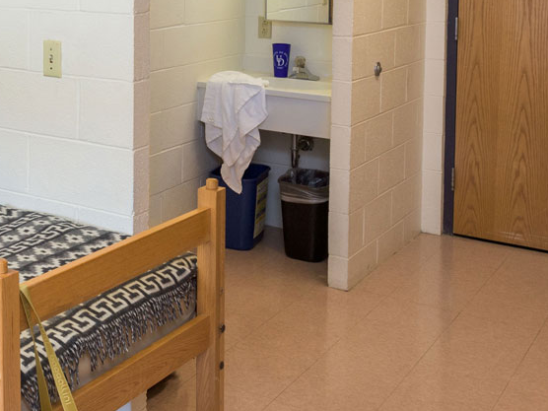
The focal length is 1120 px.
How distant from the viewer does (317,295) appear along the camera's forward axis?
15.6 feet

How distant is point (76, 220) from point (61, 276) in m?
1.13

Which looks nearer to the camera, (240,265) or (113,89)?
(113,89)

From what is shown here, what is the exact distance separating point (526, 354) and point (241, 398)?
3.68 feet

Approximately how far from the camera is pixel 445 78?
18.3 feet

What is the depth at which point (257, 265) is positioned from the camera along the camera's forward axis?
16.8 ft

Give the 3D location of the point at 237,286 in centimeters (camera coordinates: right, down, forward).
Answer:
(-16, 34, 481)

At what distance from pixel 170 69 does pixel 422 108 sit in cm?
139

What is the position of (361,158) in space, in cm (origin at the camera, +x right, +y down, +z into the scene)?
(34, -20, 483)

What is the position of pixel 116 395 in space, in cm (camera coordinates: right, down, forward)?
(-33, 41, 239)

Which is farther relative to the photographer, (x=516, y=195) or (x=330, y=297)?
(x=516, y=195)

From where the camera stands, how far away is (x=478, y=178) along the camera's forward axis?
5.64 metres

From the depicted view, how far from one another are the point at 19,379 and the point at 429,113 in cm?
387

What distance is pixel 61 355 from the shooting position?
7.48 ft

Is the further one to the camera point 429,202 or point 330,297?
point 429,202

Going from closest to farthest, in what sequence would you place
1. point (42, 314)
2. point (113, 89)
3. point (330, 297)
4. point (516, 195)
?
point (42, 314) → point (113, 89) → point (330, 297) → point (516, 195)

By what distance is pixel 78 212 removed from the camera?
3.27m

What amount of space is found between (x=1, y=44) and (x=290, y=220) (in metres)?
2.16

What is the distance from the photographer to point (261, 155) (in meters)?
5.67

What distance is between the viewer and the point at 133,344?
2.54 m

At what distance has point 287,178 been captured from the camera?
17.2 feet

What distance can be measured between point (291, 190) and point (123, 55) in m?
2.15

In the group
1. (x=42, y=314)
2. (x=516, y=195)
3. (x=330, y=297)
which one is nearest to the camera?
(x=42, y=314)
